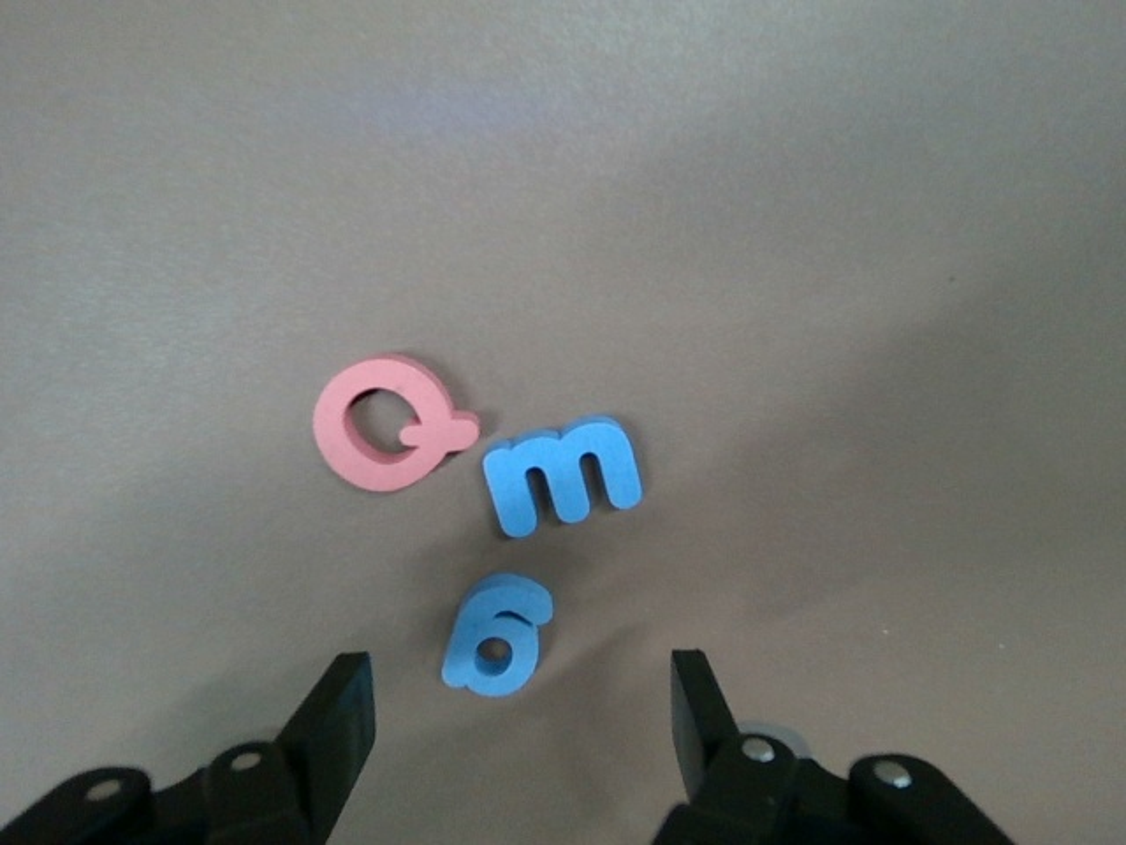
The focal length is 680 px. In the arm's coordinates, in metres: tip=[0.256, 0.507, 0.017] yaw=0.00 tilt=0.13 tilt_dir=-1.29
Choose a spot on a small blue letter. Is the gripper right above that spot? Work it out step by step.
Small blue letter: at (505, 606)
Going straight down, the gripper lands at: (523, 636)
Offset right in the picture ~ -0.004 m
Offset up in the picture ~ 0.009 m
Picture right, in the arm's axes = (cos(yaw), sin(yaw)) = (cos(0.00), sin(0.00)) = (1.000, 0.000)
Picture up, in the arm's axes = (-sin(yaw), cos(yaw)) = (0.000, 1.000)
Move = offset right * picture right + offset up * picture up = -0.004 * (1.000, 0.000) + 0.009 * (0.000, 1.000) = (-0.004, 0.009) m
New position = tip + move = (0.256, 0.507) + (-0.004, 0.009) = (0.252, 0.516) m
Distance to move = sqrt((-0.004)**2 + 0.009**2) = 0.010 m
Lined up (within 0.02 m)? 0.010 < 0.02, so yes
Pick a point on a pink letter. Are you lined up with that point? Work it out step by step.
Pink letter: at (440, 430)
Going straight down, the gripper lands at: (523, 636)
Offset right in the picture ~ -0.018 m
Offset up in the picture ~ 0.057 m
Picture right, in the arm's axes = (cos(yaw), sin(yaw)) = (cos(0.00), sin(0.00)) = (1.000, 0.000)
Picture up, in the arm's axes = (-sin(yaw), cos(yaw)) = (0.000, 1.000)
Move = offset right * picture right + offset up * picture up = -0.018 * (1.000, 0.000) + 0.057 * (0.000, 1.000) = (-0.018, 0.057) m
New position = tip + move = (0.256, 0.507) + (-0.018, 0.057) = (0.238, 0.564) m
Distance to move = sqrt((-0.018)**2 + 0.057**2) = 0.060 m
Lined up (within 0.02 m)? 0.060 >= 0.02, so no
